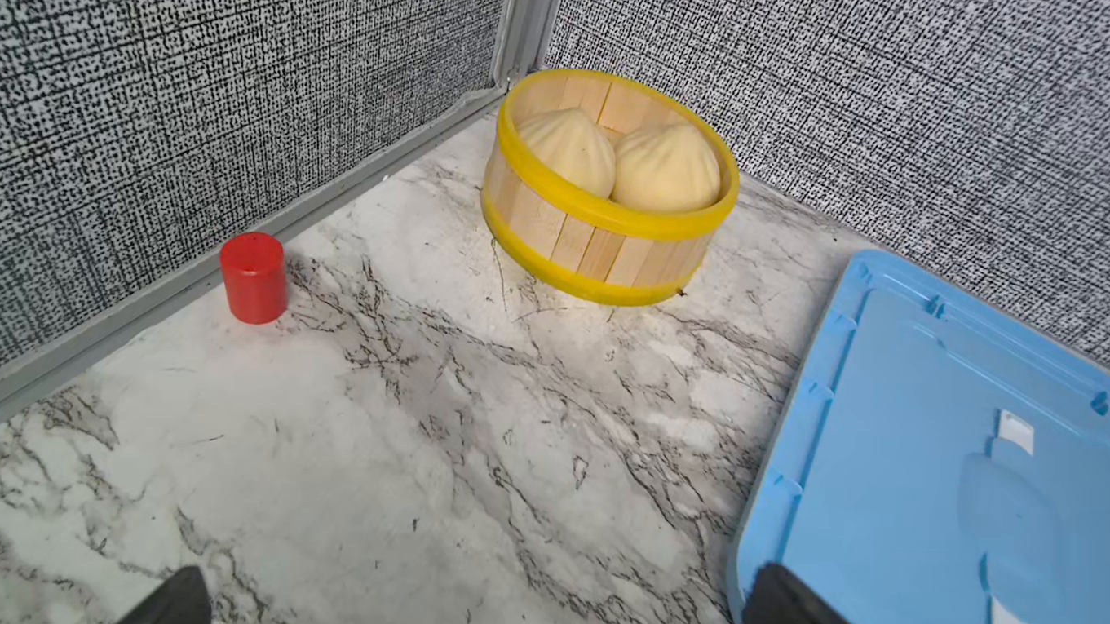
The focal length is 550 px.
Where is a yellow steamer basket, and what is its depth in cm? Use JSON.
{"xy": [618, 257], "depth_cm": 32.5}
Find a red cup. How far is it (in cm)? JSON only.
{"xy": [254, 254], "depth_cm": 27.1}
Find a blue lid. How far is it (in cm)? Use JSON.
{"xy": [993, 505], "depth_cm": 29.6}
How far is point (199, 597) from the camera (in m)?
0.092
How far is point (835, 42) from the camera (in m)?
0.454
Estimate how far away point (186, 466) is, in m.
0.234
